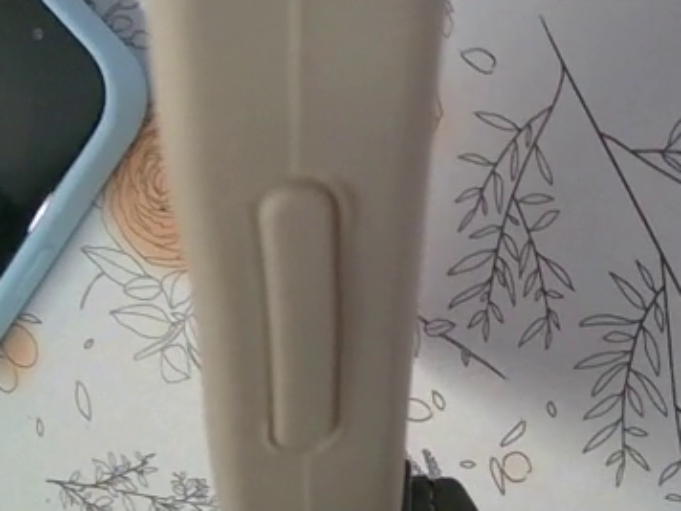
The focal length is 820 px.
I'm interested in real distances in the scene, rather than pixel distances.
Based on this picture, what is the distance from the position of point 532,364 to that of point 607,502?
1.14 inches

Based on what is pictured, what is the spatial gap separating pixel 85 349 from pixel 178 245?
40 mm

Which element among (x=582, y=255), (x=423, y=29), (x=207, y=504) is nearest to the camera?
(x=423, y=29)

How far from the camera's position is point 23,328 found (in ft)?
0.704

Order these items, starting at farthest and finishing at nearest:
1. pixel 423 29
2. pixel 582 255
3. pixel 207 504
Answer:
1. pixel 207 504
2. pixel 582 255
3. pixel 423 29

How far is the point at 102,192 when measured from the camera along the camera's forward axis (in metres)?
0.198

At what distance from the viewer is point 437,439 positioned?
16.7cm

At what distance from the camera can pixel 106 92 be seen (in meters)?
0.180

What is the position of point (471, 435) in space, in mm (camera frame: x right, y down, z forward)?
(26, 36, 164)

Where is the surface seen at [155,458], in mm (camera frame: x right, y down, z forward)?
(-44, 49, 200)

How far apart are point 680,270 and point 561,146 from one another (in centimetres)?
3.0

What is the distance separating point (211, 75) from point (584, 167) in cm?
11.9

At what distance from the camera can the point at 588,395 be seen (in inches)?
6.01

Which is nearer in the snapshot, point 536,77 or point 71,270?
point 536,77

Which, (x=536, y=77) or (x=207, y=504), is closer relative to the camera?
(x=536, y=77)

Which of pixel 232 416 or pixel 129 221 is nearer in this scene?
pixel 232 416

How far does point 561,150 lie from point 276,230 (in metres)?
0.114

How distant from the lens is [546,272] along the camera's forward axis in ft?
0.505

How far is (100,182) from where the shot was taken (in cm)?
19.2

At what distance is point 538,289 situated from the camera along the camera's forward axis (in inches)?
6.09

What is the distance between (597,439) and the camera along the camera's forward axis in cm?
15.3

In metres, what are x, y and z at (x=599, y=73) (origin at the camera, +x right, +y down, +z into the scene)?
(0.046, -0.033, 0.145)

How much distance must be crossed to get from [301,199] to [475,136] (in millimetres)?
117
